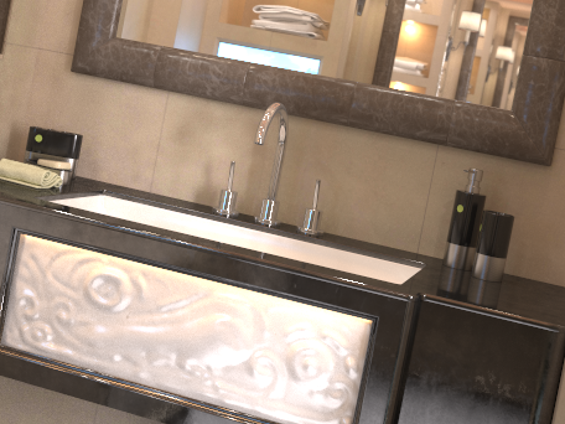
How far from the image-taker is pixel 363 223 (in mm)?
2444

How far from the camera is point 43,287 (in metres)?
2.09

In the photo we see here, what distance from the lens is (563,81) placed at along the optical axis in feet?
7.48

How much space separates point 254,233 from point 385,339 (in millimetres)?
566

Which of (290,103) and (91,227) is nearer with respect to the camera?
(91,227)

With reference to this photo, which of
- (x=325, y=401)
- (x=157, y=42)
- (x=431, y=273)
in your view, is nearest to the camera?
(x=325, y=401)

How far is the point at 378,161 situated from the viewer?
2426mm

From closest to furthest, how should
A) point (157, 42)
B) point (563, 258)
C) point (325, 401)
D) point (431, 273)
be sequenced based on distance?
point (325, 401), point (431, 273), point (563, 258), point (157, 42)

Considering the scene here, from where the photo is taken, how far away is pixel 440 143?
2362 millimetres

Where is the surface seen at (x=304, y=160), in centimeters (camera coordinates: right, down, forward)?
(5, -12, 247)

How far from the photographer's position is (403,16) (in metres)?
2.37

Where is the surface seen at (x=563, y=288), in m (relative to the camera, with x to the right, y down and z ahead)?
(0.58, 0.16, 2.31)

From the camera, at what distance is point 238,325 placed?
199cm

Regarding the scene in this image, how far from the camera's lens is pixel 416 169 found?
2.40m

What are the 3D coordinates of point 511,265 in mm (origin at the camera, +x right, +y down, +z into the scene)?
(487, 113, 2364)

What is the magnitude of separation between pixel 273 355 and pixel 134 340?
0.87 ft

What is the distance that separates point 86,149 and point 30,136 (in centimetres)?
15

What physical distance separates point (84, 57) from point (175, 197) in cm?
39

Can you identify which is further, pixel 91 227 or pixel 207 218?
pixel 207 218

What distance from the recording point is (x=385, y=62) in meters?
2.39

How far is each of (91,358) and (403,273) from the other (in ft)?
2.17

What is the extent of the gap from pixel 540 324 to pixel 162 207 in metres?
0.92

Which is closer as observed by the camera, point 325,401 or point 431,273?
point 325,401
